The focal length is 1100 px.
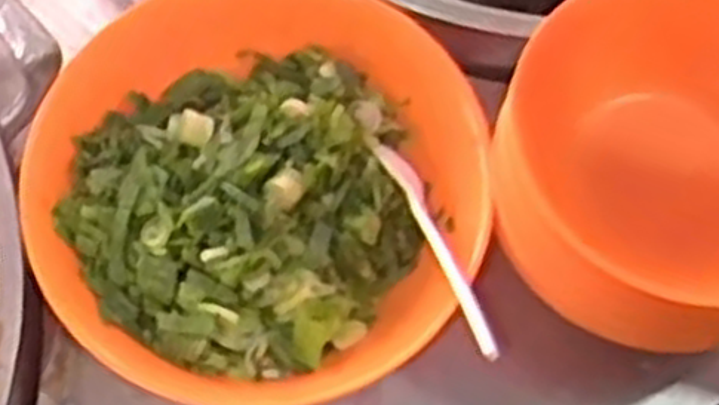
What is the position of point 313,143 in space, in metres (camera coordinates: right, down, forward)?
(-0.022, -0.029, 0.531)

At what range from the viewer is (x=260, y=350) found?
509 mm

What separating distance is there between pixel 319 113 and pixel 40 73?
0.138m

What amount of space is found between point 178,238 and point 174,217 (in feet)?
0.035

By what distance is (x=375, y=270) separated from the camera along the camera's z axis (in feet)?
1.764

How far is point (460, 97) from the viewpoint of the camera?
1.780ft

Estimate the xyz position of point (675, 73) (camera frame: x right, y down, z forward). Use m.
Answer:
(0.144, -0.059, 0.515)

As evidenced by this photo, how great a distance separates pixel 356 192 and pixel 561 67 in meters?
0.113

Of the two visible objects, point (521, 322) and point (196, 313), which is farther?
point (521, 322)

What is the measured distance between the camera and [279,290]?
0.509 metres

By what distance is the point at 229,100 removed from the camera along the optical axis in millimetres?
546

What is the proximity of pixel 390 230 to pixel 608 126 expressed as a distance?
114mm

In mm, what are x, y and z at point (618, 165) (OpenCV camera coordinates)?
(120, -17, 518)

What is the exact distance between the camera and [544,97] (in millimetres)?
502

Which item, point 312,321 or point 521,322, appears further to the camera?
point 521,322

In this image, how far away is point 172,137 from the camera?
54.3 centimetres

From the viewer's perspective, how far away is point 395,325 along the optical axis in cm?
51.3

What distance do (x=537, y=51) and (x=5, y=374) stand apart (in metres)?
0.278

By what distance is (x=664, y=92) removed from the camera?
1.698 feet

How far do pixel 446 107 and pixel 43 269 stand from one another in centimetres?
21.1
